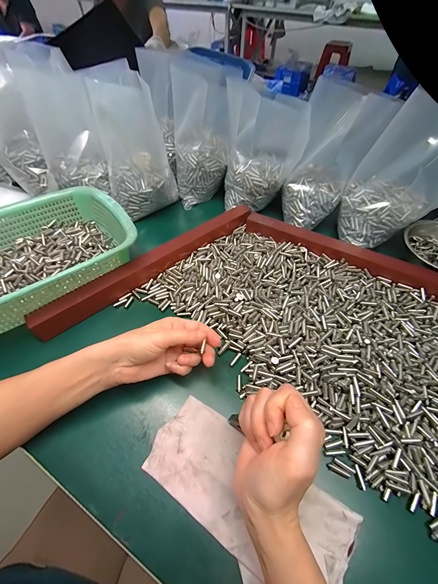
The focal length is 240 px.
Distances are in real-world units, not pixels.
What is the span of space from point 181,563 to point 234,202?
508mm

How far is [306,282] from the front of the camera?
1.280ft

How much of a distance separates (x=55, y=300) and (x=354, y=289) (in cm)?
43.7

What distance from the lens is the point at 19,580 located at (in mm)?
300

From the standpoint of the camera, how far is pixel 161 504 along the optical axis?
232 millimetres

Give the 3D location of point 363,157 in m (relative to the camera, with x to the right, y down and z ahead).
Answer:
(0.229, -0.213, 0.386)

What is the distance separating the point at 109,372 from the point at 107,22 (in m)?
0.771

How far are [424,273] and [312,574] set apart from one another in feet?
1.305

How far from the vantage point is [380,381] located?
0.922 ft

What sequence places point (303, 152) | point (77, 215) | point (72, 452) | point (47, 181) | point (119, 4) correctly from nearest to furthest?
point (72, 452)
point (303, 152)
point (77, 215)
point (47, 181)
point (119, 4)

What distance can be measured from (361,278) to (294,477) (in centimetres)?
33.4

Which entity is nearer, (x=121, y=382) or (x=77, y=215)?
(x=121, y=382)

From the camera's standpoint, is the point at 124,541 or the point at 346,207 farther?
the point at 346,207

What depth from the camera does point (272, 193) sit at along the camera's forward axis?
474 mm

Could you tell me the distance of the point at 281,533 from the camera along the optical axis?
6.41 inches

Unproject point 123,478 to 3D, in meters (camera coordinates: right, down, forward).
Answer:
(-0.096, 0.187, 0.245)

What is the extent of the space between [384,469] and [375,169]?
407mm

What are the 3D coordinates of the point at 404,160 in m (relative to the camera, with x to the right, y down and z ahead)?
(0.276, -0.196, 0.362)

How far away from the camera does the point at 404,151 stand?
0.353 metres

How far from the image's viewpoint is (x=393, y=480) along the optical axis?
239 millimetres

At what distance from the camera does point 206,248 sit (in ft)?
1.436

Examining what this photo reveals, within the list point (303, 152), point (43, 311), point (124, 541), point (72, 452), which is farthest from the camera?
point (303, 152)
